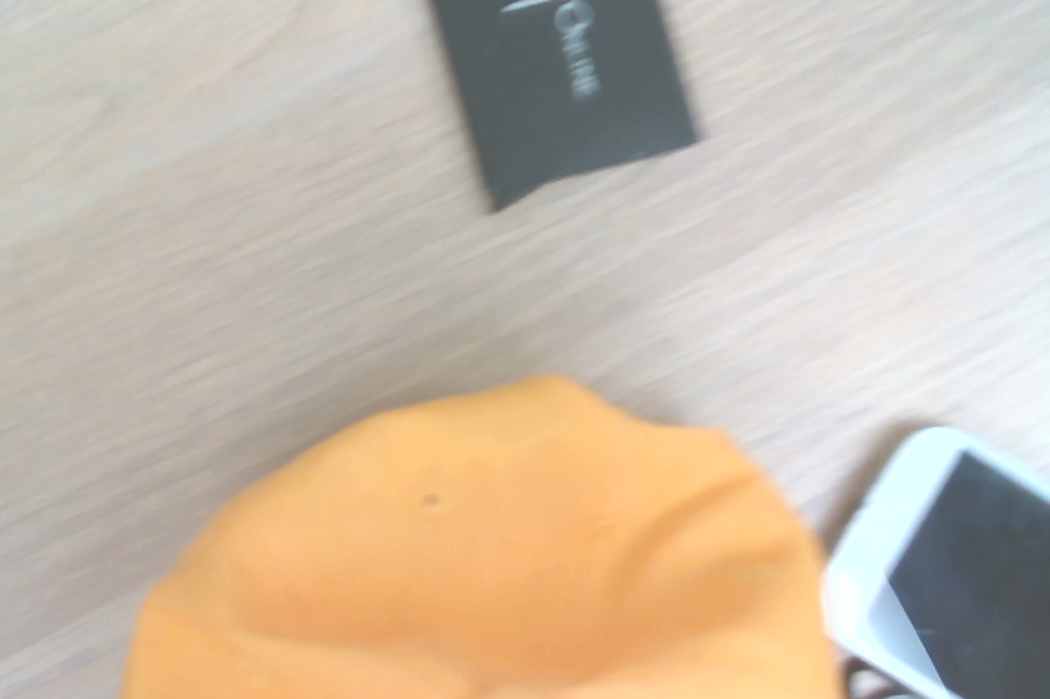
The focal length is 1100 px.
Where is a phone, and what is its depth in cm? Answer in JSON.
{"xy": [959, 595], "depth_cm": 29.7}
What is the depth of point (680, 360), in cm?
30.5
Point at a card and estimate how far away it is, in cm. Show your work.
Position in the image: (554, 61)
Endpoints: (454, 81), (663, 21)
Span in pixels = √((663 - 454)² + (81 - 21)²) = 217 px
Real span ≈ 5.8 cm
Depth = focal length · real span / span in pixels = 1100 · 5.8 / 217 = 29.4 cm
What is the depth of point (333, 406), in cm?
30.4
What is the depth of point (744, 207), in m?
0.305
